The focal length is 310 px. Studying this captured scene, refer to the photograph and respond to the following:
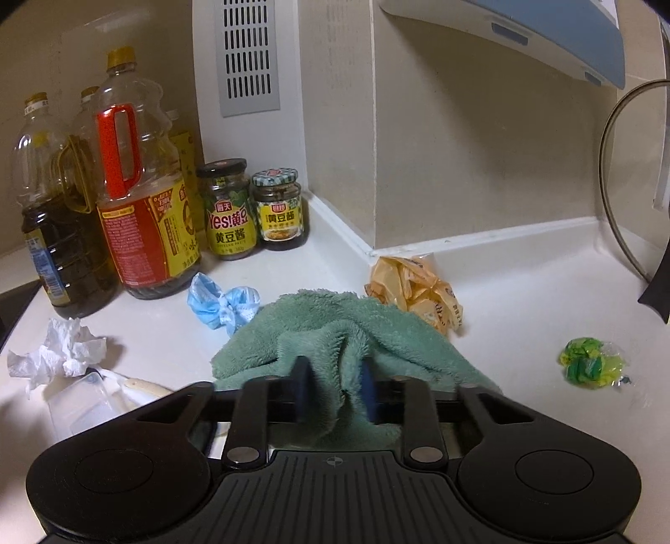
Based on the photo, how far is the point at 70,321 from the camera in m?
0.215

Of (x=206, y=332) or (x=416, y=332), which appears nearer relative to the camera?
(x=416, y=332)

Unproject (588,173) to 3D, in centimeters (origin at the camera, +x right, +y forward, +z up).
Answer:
(37.6, 32.4, 17.1)

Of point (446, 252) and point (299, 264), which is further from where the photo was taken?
point (299, 264)

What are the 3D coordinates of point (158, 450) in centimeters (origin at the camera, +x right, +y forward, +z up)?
(-3.7, 5.3, -3.4)

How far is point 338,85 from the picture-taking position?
0.838 ft

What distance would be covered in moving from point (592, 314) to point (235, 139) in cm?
50.7

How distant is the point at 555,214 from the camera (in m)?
0.339

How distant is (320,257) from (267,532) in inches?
14.09

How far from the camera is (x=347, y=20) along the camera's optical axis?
19.4cm

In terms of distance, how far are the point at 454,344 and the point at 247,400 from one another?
0.217m

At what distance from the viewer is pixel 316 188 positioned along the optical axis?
1.327ft

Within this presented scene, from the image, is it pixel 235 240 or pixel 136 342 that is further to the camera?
pixel 235 240

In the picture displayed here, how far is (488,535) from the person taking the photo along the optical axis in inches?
1.32

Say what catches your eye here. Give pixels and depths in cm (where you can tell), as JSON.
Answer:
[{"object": "green wrapper", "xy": [586, 362], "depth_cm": 17.9}, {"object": "glass lid", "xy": [619, 176]}, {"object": "green towel", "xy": [327, 322]}, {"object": "yellow wrapper", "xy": [414, 288], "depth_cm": 23.1}]

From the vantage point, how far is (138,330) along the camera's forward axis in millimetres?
283

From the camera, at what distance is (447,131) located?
0.232 meters

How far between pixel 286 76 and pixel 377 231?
0.915 ft
